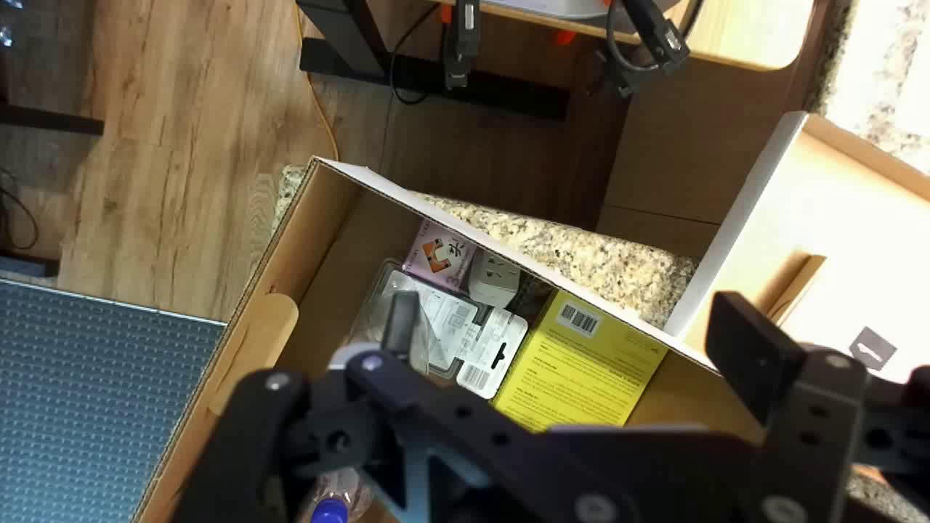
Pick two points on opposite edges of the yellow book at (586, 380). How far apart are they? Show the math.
Real span ≈ 14.3 cm
Edges: (522, 345), (633, 407)
Apparent span = sqrt((633 - 522)^2 + (407 - 345)^2) = 127 px
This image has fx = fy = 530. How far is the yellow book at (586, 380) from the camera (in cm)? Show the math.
Distance = focal length * real span / apparent span = 530 * 14.3 / 127 = 59.7 cm
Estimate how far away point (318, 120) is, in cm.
140.8
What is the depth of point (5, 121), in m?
1.067
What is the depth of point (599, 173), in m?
1.463
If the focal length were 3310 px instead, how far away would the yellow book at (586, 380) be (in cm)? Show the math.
Distance = focal length * real span / apparent span = 3310 * 14.3 / 127 = 372.7 cm
